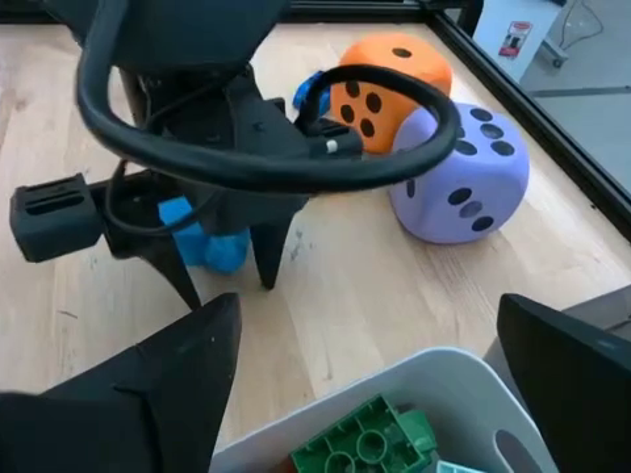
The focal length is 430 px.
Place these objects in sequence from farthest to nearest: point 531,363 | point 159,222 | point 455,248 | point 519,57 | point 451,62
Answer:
point 519,57, point 451,62, point 455,248, point 159,222, point 531,363

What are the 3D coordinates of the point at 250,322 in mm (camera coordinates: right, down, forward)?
(-40, 53, 264)

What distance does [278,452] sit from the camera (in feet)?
0.57

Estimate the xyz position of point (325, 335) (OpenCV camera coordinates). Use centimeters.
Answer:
(0.6, 6.2, 26.4)

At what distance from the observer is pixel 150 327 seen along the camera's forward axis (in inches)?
10.08

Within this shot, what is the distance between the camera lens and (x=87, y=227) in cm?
19.6

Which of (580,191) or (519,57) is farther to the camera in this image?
(519,57)

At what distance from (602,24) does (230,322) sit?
154.18 inches

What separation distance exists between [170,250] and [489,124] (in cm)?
22.9

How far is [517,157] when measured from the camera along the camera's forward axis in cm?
27.8

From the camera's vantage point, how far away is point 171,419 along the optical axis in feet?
0.23

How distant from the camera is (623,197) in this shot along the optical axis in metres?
0.36

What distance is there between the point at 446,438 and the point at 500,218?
0.538 ft

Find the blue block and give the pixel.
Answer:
(205, 237)

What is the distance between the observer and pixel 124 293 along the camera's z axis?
26.9 centimetres

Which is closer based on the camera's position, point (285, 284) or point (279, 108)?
point (279, 108)

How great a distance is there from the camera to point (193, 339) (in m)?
0.08

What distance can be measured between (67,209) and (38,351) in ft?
0.32
